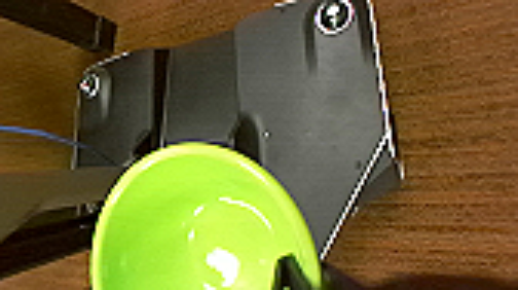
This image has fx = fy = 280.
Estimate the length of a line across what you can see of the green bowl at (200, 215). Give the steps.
Physical size ≈ 10.0 cm
Opposite edges: (100, 215), (300, 215)
Apparent size = 300 − 100 = 200 px
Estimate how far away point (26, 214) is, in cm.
27.8
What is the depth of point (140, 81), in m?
0.581
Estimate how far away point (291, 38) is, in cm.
45.8
